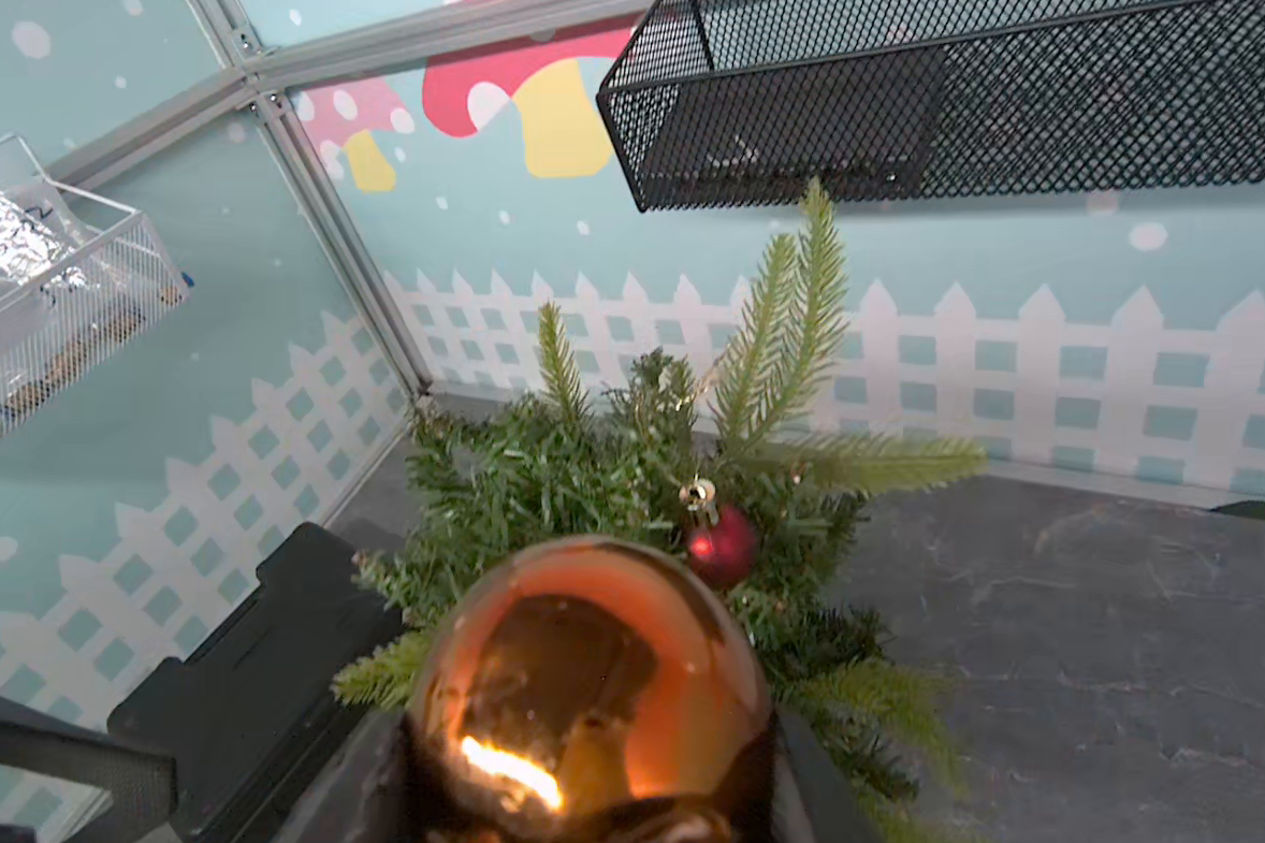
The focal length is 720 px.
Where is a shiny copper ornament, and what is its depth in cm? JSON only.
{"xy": [585, 720], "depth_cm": 7.8}
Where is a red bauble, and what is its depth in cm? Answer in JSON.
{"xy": [722, 546], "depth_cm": 22.9}
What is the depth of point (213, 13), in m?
0.766
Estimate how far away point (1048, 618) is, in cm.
52.4
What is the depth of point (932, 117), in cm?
34.4
